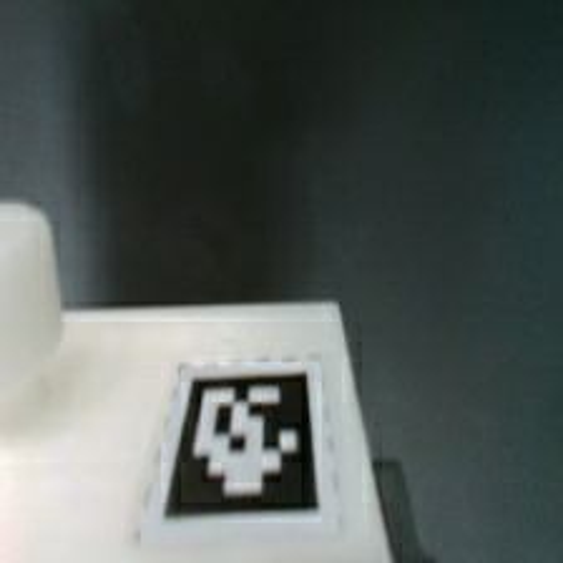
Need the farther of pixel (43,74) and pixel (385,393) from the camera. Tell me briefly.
Of pixel (43,74) and pixel (385,393), the one with the larger depth is pixel (385,393).
